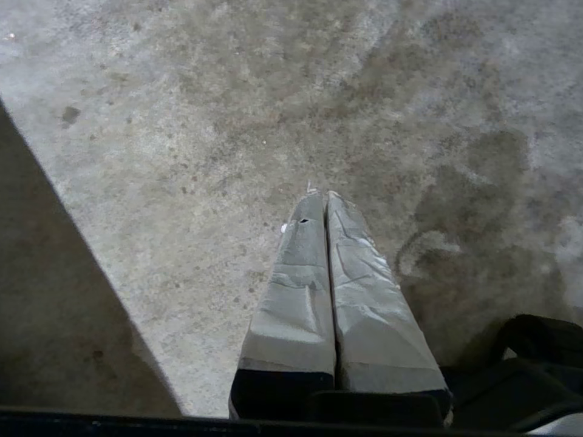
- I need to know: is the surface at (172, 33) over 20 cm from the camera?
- yes
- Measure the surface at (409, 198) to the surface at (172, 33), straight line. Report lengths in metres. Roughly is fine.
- 0.36 m
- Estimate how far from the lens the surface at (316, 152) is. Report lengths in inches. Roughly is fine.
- 20 in
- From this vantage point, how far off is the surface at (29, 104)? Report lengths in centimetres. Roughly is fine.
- 50 cm
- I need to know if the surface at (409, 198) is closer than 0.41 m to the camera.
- no
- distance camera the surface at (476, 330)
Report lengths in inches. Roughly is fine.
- 22 in
